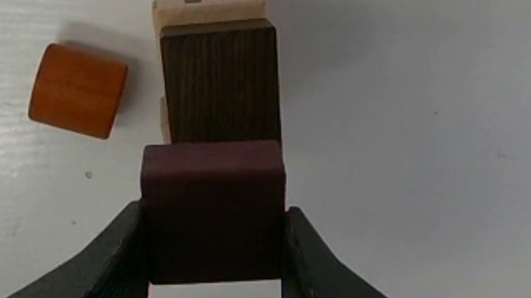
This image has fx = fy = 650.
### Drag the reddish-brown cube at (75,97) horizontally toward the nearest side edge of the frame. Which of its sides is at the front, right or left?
left

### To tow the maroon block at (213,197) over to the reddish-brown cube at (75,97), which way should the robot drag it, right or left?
left

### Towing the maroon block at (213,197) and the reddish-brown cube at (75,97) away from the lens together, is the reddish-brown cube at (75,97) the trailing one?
no

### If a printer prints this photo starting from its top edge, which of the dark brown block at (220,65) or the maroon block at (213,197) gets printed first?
the dark brown block

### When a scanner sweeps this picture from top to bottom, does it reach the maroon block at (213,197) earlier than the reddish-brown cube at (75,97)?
no

